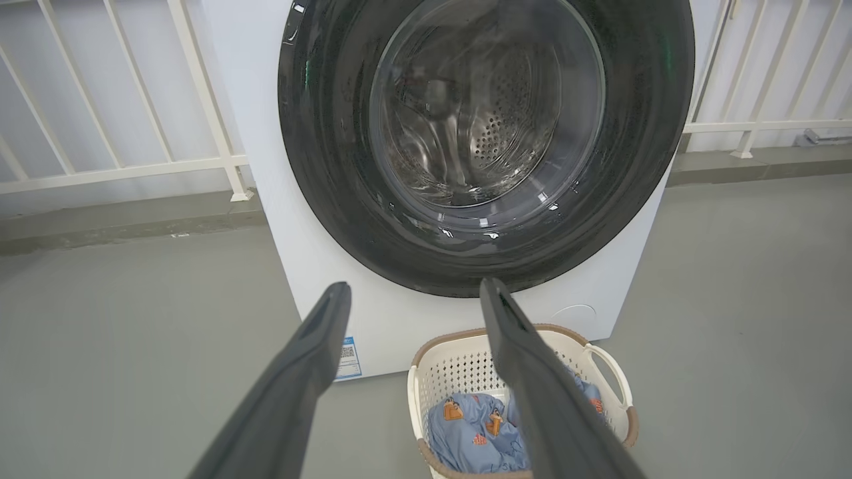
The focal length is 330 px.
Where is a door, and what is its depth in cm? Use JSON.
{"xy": [319, 167], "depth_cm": 37.4}
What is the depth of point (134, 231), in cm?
116.8
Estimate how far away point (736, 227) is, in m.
1.031
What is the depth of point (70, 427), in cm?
55.3
